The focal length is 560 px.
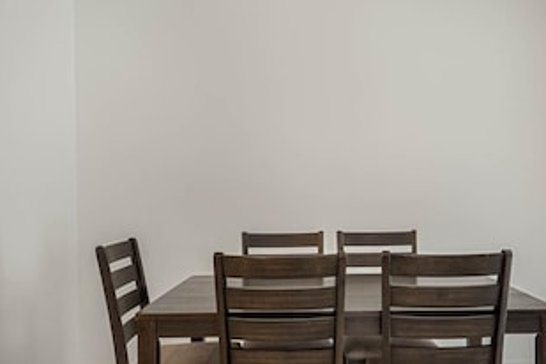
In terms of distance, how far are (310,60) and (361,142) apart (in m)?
0.60

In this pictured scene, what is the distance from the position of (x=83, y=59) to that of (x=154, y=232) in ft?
3.80

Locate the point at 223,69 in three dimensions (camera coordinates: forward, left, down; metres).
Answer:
(3.57, 0.30, -0.70)

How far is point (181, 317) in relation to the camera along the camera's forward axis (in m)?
1.91

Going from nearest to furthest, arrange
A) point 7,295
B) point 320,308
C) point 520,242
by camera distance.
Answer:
point 320,308 → point 7,295 → point 520,242

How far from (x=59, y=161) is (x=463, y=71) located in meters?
2.52

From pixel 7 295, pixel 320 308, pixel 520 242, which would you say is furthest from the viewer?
pixel 520 242

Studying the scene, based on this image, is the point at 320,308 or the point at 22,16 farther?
the point at 22,16

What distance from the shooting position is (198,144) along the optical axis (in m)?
3.58

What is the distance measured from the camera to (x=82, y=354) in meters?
3.58

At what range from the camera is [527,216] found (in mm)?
3413

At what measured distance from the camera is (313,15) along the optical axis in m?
3.53

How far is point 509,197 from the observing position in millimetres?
3424

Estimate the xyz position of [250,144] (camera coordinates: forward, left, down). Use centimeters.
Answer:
(355, 13, -23)

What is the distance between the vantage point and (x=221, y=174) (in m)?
3.56

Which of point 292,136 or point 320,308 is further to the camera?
point 292,136

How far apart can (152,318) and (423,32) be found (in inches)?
98.3

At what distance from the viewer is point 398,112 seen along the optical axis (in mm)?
3488

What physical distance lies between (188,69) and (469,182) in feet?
6.23

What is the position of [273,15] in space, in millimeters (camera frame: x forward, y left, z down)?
(3555, -12, -1036)

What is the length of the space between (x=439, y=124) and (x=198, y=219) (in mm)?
1624

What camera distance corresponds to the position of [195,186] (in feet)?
11.7
